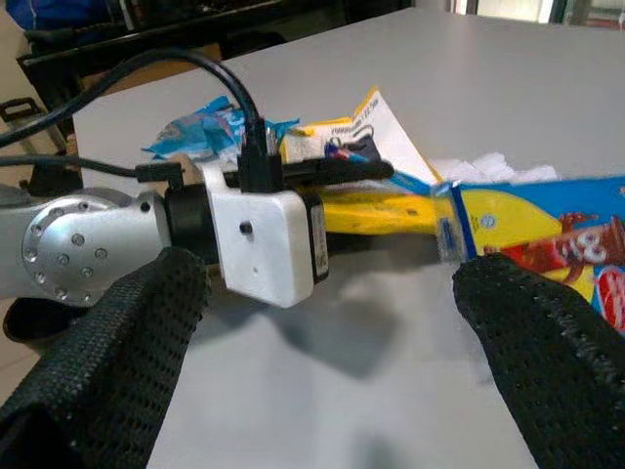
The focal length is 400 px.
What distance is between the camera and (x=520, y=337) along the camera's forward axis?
77 millimetres

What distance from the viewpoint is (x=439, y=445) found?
0.162 metres

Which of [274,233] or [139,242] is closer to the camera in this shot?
[274,233]

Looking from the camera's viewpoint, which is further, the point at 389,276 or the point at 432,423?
the point at 389,276

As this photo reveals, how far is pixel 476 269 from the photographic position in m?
0.094

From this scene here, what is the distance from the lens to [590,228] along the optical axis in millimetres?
181

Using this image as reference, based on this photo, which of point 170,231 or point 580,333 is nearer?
point 580,333

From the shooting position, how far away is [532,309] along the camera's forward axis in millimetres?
73

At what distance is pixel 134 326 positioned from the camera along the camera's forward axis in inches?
2.65

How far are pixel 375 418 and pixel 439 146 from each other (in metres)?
0.235

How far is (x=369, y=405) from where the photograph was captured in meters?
0.183

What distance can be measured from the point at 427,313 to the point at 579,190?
0.316 feet

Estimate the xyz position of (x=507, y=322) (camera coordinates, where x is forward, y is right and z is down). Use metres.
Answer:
(0.082, 0.041, 0.019)

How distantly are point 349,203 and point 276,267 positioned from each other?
0.095 metres

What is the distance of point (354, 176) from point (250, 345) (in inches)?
4.41

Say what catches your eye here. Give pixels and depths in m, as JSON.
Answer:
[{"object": "blue snack packet", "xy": [547, 214], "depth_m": 0.186}]

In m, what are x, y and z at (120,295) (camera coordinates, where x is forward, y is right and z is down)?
(0.073, -0.035, 0.012)

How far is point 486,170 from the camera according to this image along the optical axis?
29.0 cm
